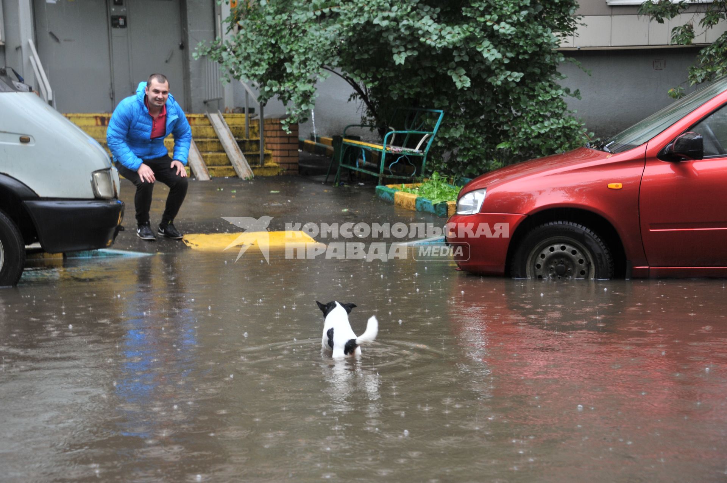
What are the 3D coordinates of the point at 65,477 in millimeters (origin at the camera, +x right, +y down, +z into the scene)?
(-1176, 932, 3240)

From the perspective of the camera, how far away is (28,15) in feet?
50.5

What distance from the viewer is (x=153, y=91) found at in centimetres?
893

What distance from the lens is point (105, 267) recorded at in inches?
316

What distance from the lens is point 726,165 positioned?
6.48 m

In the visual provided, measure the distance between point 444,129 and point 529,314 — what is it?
731cm

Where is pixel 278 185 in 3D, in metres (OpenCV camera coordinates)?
(-1.46, -0.96, 14.12)

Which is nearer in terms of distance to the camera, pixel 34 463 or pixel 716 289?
pixel 34 463

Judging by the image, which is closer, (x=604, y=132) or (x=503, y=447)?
(x=503, y=447)

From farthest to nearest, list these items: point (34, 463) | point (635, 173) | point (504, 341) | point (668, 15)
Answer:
point (668, 15) → point (635, 173) → point (504, 341) → point (34, 463)

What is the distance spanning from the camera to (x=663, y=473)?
3.24 metres

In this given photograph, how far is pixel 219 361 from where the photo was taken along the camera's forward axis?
4.82m

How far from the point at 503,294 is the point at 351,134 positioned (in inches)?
414

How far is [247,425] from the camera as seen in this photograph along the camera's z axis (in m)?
3.79

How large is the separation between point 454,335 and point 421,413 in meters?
1.50

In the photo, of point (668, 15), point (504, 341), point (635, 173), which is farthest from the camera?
point (668, 15)

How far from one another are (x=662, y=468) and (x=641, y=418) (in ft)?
1.88

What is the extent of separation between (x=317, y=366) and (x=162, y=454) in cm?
139

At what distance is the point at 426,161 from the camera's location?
527 inches

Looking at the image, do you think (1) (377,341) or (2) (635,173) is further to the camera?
(2) (635,173)

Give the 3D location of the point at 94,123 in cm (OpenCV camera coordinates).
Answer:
(-500, -219, 1527)

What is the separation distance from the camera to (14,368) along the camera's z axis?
4.71 meters

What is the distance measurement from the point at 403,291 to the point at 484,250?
79 cm
